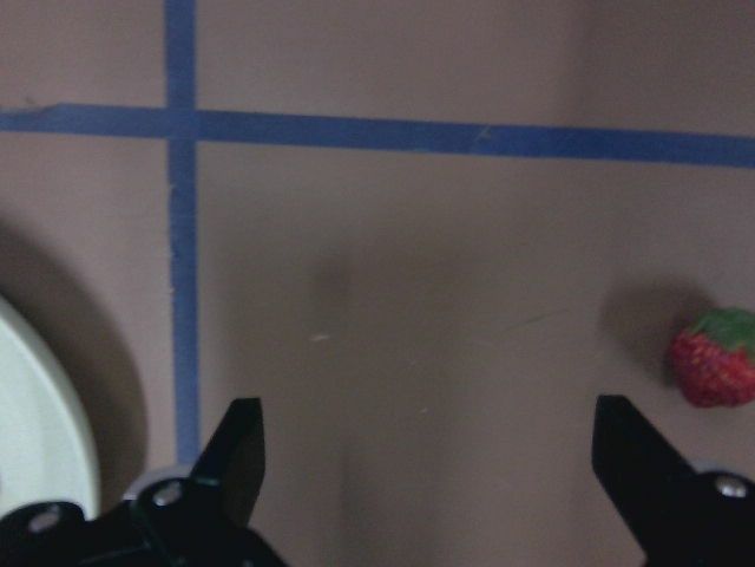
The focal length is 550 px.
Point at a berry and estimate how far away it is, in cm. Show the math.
Location: (713, 360)
Opposite edges: (710, 310), (710, 406)
Span in pixels = 406 - 310 = 96 px
Real span ≈ 3.3 cm
Distance from the camera = focal length · real span / span in pixels = 550 · 3.3 / 96 = 18.9 cm
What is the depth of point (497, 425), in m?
0.214
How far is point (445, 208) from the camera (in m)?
0.188
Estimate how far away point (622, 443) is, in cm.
12.8
